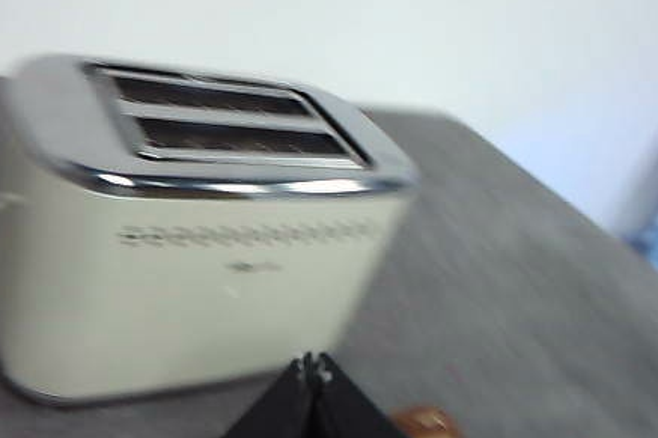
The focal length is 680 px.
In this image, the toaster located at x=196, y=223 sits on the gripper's left.
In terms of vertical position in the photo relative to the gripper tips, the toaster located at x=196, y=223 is further up.
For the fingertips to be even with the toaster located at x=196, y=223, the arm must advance 23.1 centimetres.
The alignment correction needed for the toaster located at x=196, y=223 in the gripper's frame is 6.2 centimetres left and 4.9 centimetres down.
